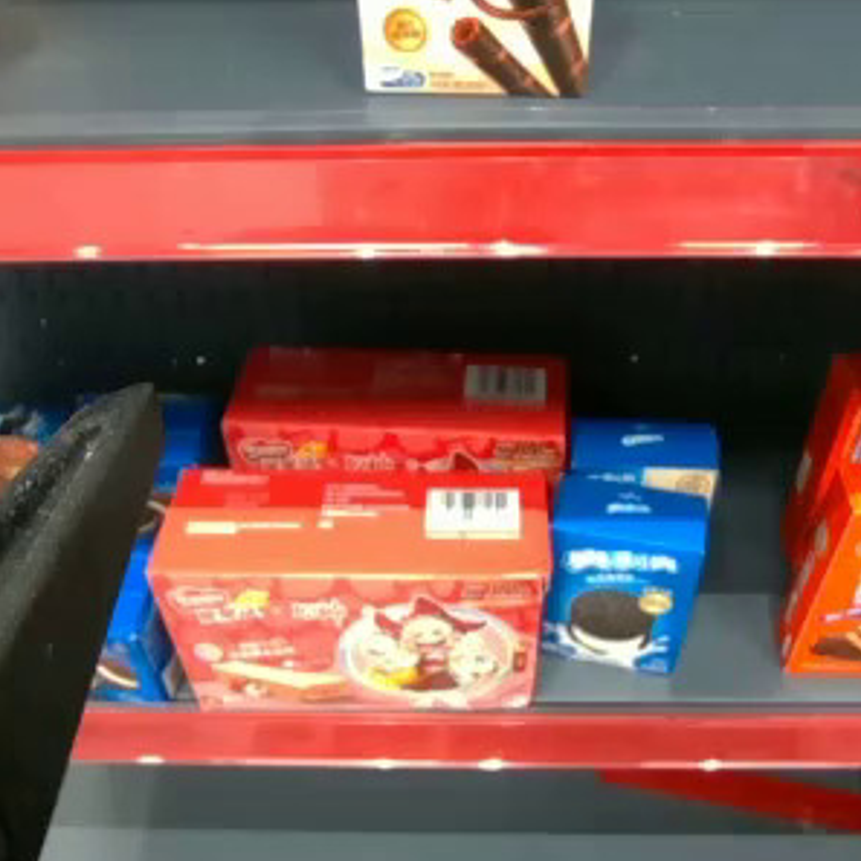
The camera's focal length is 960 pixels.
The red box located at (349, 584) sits 53.8 cm from the camera.
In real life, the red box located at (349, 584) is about 22.3 cm long.
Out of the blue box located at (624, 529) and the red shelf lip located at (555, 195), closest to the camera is the red shelf lip.
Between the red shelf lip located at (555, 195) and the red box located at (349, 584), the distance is 26.8 cm.
